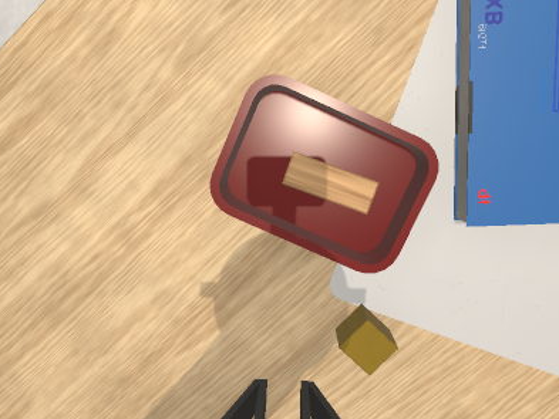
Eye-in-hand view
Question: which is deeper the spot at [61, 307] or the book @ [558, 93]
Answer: the spot at [61, 307]

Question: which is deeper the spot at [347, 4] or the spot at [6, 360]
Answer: the spot at [6, 360]

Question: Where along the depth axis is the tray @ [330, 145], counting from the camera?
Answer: 32.5 cm

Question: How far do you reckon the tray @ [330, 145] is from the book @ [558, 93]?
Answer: 14.9 cm

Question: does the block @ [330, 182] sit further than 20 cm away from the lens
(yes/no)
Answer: yes

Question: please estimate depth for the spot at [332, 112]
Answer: 32.1 cm

